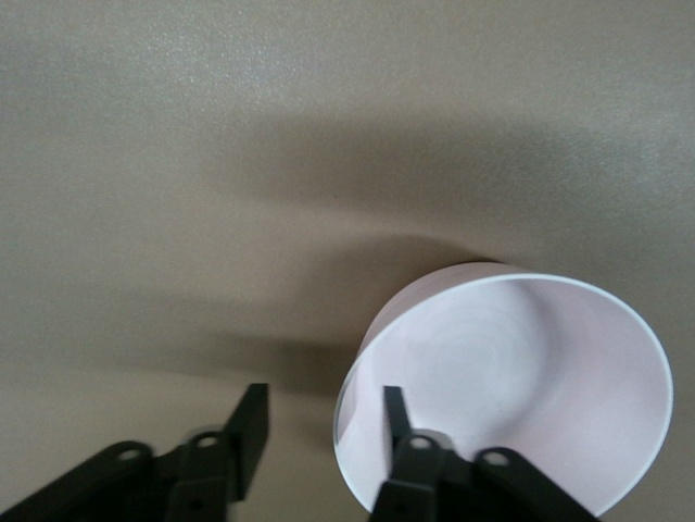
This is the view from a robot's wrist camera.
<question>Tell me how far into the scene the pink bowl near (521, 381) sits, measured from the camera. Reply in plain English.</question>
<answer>The pink bowl near (521, 381) is at a depth of 19.0 centimeters.</answer>
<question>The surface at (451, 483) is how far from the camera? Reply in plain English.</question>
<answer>The z-distance from the camera to the surface at (451, 483) is 10.7 centimeters.</answer>
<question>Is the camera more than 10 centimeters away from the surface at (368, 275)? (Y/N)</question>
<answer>Y</answer>
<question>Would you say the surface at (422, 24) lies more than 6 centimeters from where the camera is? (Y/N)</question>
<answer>Y</answer>
